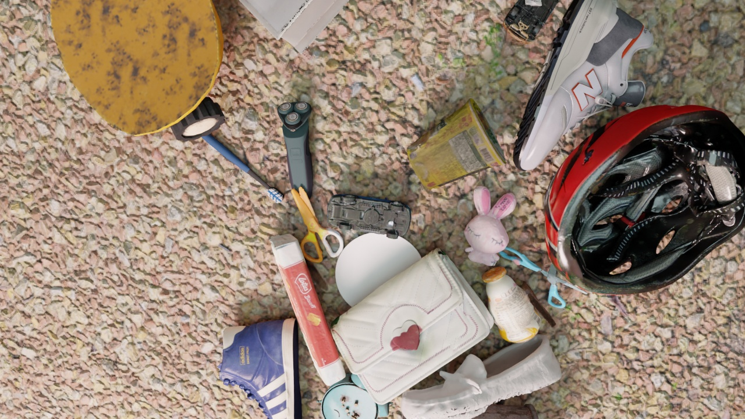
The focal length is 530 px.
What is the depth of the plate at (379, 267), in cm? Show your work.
Edges: (338, 292), (409, 242)
Actual span across the view ≈ 13.0 cm
Span in pixels = √((409 − 338)² + (292 − 242)²) = 87 px
Distance = focal length × actual span / span in pixels = 530 × 13.0 / 87 = 79.2 cm
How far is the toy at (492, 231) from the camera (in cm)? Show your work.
Edges: (507, 193), (490, 266)
Actual span across the view ≈ 10.6 cm
Span in pixels = √((507 − 490)² + (266 − 193)²) = 75 px
Distance = focal length × actual span / span in pixels = 530 × 10.6 / 75 = 74.9 cm
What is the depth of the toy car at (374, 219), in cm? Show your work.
Edges: (327, 209), (410, 222)
Actual span across the view ≈ 12.1 cm
Span in pixels = √((410 − 327)² + (222 − 209)²) = 84 px
Distance = focal length × actual span / span in pixels = 530 × 12.1 / 84 = 76.3 cm
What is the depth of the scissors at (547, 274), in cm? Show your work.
Edges: (498, 252), (565, 306)
Actual span across the view ≈ 12.2 cm
Span in pixels = √((565 − 498)² + (306 − 252)²) = 86 px
Distance = focal length × actual span / span in pixels = 530 × 12.2 / 86 = 75.2 cm
